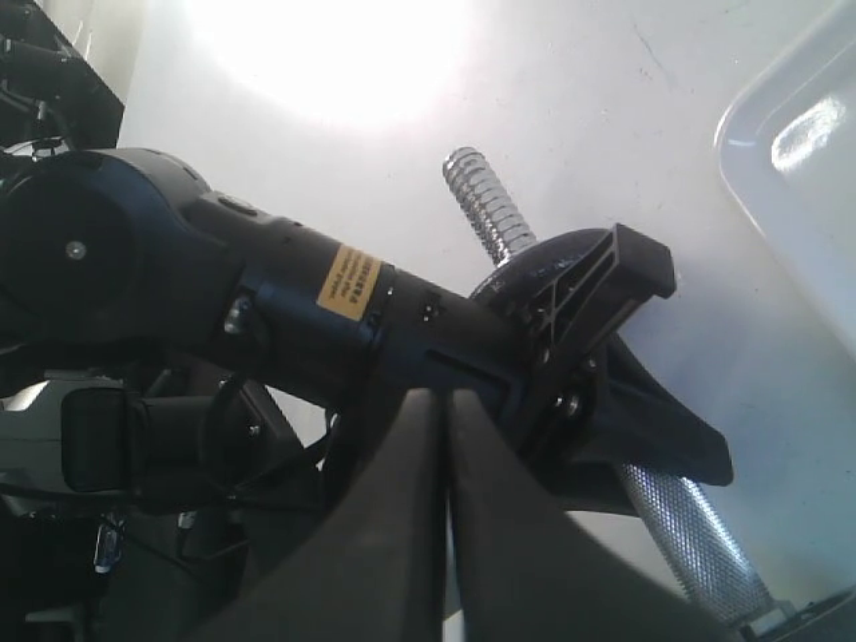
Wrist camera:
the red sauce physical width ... not in the image
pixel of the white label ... white label not found
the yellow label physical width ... 1.5 cm
